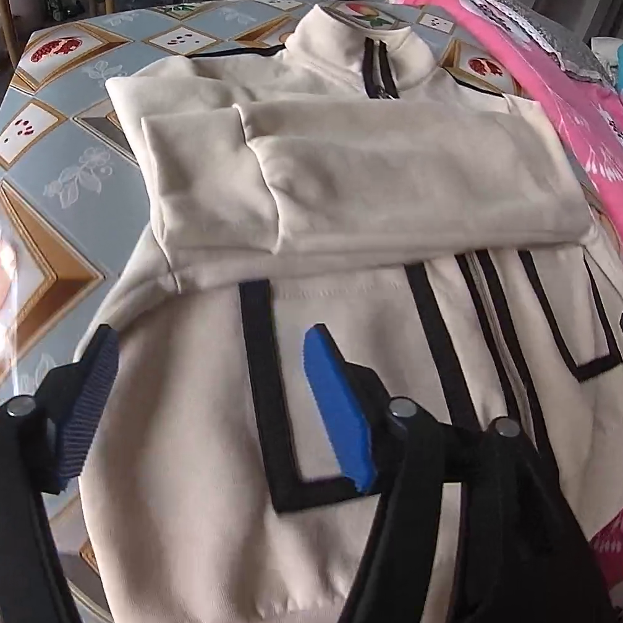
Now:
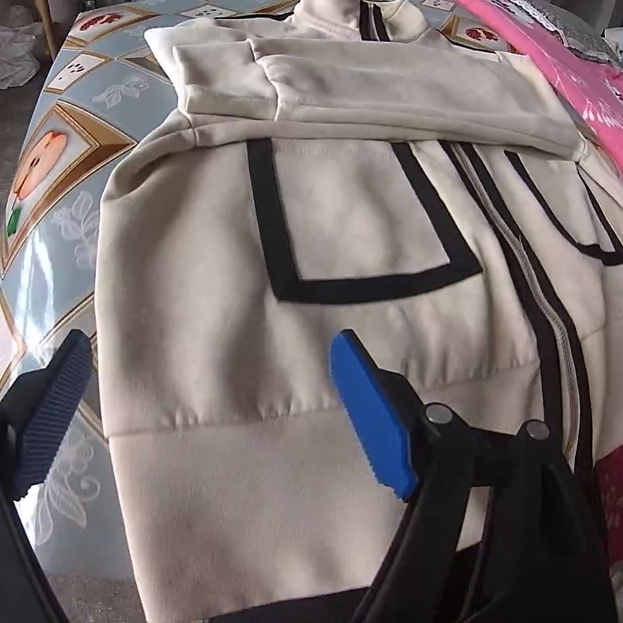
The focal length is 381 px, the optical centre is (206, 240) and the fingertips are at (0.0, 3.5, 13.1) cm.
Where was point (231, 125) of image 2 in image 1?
[221, 267]
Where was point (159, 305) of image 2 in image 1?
[154, 520]
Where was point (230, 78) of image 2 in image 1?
[217, 177]
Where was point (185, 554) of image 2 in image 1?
out of view
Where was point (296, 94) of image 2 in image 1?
[303, 215]
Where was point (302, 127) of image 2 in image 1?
[308, 262]
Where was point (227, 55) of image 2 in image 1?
[212, 135]
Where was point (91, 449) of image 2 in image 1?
out of view
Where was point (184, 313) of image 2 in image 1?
[183, 531]
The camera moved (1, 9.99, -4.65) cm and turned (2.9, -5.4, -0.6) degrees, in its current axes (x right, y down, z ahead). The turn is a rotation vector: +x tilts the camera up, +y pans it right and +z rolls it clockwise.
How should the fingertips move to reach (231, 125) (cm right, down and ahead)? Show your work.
In image 1: (221, 267)
Lens distortion: small
Corrected for the turn = (221, 267) rotated by (-2.9, 5.4, 0.6) degrees = (257, 287)
Parallax in y = 287 - 125 = 162 px
Pixels from centre = 287 - 240 = 47 px
Depth = (focal length × move down - pixels from centre × move ahead) / parallax = (381 × 9.99 - 47 × (-4.65)) / 162 = (3806.19 - (-218.55)) / 162 = 4024.74 / 162 = 24.8 cm
Right of the camera ≈ 1.7 cm
Down from the camera ≈ -7.8 cm
From the fingertips = (right, down, depth) - fingertips = (1.7, -7.8, 24.8) - (0.0, 3.5, 13.1) = (1.7, -11.3, 11.7) cm
Between the fingers? no
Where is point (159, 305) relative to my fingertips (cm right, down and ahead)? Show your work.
In image 1: (154, 520)
Lens distortion: too large to triangulate
Depth by eye ≈ 17.1 cm
Right of the camera = (x - centre x) × depth / focal length = (159 - 206) × 17.1 / 381 = -2.1 cm
Down from the camera = (y - centre y) × depth / focal length = (305 - 240) × 17.1 / 381 = 2.9 cm
From the fingertips = (right, down, depth) - fingertips = (-2.1, 2.9, 17.1) - (0.0, 3.5, 13.1) = (-2.1, -0.6, 4.0) cm
Between the fingers? no
